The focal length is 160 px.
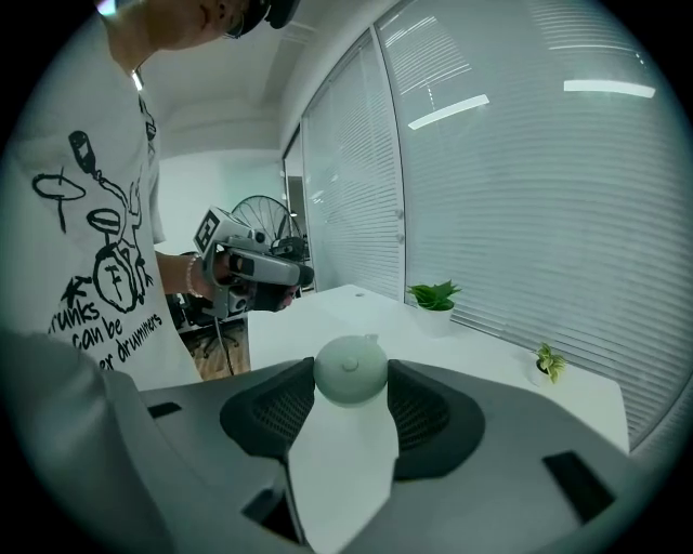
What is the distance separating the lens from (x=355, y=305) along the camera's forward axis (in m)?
0.711

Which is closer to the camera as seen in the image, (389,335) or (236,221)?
(236,221)

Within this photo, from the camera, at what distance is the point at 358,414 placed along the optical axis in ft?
0.815

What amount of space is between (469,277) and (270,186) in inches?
102.89

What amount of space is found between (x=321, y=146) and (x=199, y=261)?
4.375 feet

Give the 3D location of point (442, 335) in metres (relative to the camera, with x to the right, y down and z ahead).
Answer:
(0.279, 0.166, 0.434)

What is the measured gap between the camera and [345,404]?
8.6 centimetres

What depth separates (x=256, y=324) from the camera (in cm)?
59.9

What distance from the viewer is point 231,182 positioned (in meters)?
1.757

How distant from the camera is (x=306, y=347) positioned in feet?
1.482

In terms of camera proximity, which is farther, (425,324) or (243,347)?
(243,347)

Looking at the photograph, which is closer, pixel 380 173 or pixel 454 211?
pixel 454 211

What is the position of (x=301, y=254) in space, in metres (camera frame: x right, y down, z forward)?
(-0.303, -0.165, 1.029)

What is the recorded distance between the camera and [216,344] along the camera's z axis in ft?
5.673

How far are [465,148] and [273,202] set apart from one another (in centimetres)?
117.5

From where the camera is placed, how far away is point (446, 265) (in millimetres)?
518

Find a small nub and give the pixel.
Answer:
(371, 340)

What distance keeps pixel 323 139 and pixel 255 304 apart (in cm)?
135.2
